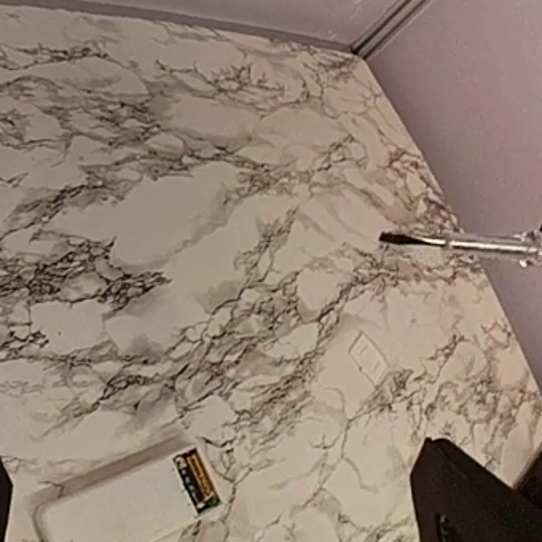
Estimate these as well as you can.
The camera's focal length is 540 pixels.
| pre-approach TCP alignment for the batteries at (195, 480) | left by 0.008 m, then down by 0.238 m |
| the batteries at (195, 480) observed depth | 0.348 m |
